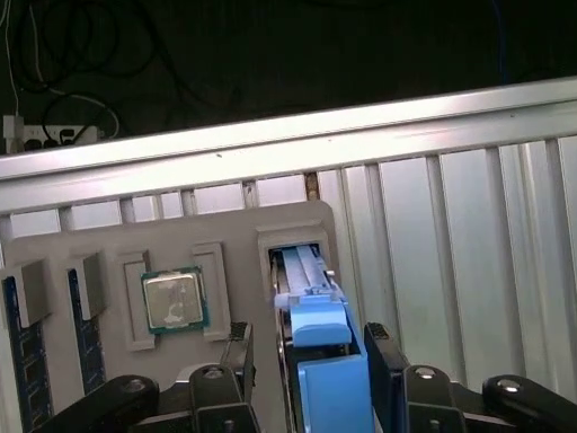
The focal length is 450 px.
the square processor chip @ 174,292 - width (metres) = 0.034
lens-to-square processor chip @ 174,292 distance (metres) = 0.268
